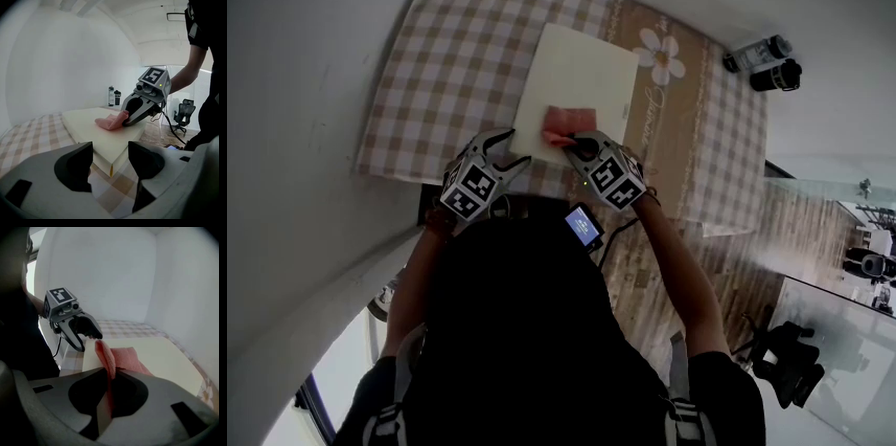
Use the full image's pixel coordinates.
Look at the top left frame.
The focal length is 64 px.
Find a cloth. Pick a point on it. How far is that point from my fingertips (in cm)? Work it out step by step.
Where the fingertips would meet: pixel (115, 138), depth ≈ 11.0 cm
Cloth: pixel (110, 122), depth ≈ 16.3 cm
Ahead = object depth − fingertip depth = 16.3 − 11.0 = 5.3 cm
Right of the fingertips ≈ -1.1 cm
Down from the fingertips ≈ -1.9 cm
Total distance = √(ahead² + right² + down²) = √(5.3² + (-1.1)² + (-1.9)²) = 5.7 cm
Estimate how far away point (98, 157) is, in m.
0.10
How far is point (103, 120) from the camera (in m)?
0.17
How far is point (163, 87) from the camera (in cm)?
12.3
